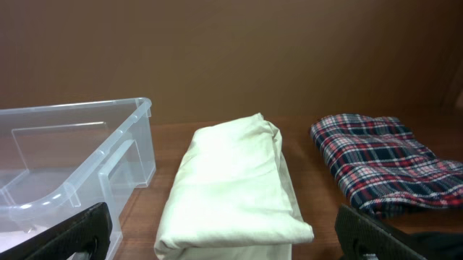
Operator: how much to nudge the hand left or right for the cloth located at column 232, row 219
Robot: 0.3 centimetres right.
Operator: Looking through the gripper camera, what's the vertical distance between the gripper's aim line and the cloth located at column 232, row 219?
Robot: 11.6 centimetres down.
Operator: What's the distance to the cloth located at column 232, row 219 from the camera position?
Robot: 24.5 centimetres.
